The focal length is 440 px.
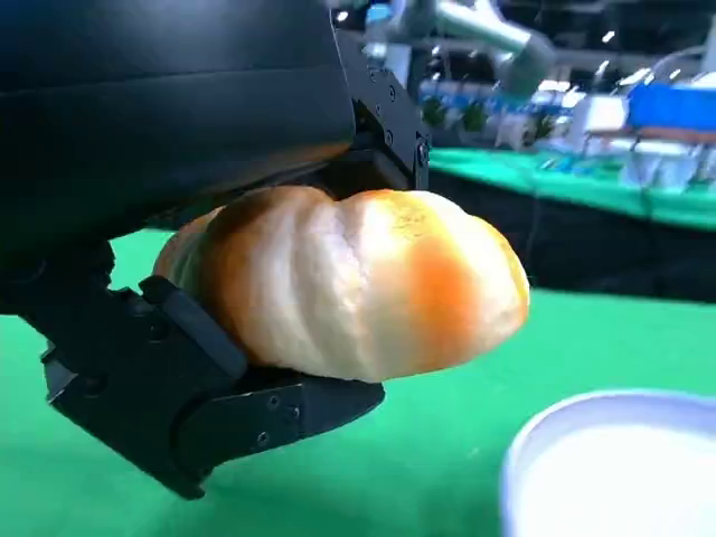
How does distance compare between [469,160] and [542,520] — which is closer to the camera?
[542,520]

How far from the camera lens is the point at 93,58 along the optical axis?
2.23 inches

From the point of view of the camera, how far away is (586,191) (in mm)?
769

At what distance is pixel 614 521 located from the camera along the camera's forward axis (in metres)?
0.169

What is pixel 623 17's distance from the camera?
3.715 m

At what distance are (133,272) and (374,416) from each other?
300mm

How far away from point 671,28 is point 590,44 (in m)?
0.700

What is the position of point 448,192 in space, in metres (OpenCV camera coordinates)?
(0.153, -0.141, 0.803)

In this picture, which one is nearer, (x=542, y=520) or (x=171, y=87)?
(x=171, y=87)

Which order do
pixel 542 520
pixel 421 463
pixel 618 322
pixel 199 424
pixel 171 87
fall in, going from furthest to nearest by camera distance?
pixel 618 322, pixel 421 463, pixel 542 520, pixel 199 424, pixel 171 87

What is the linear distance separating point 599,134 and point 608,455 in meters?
1.064

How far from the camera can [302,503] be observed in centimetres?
17.5

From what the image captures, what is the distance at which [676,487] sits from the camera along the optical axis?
7.41 inches

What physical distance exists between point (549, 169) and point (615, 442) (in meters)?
0.783

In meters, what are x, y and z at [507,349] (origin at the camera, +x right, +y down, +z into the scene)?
(0.105, 0.059, 0.324)

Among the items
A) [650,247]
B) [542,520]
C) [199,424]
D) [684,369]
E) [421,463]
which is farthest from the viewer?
[650,247]

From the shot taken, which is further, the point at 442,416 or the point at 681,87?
the point at 681,87

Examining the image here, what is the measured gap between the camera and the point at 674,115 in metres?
0.828

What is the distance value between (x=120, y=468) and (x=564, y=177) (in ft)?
2.703

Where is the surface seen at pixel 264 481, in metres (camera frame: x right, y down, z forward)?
(-0.042, 0.090, 0.185)

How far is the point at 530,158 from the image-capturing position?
1.011 meters

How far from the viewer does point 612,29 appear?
3.736 m

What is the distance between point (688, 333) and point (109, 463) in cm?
43.5
